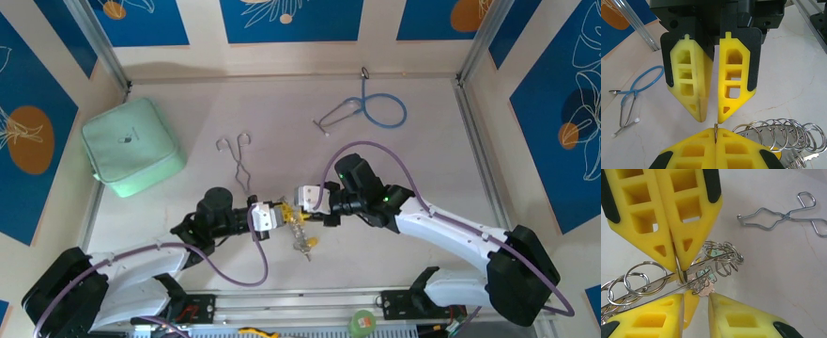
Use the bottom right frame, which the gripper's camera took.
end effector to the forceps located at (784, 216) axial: 25 centimeters
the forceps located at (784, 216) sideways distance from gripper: right 17 centimeters
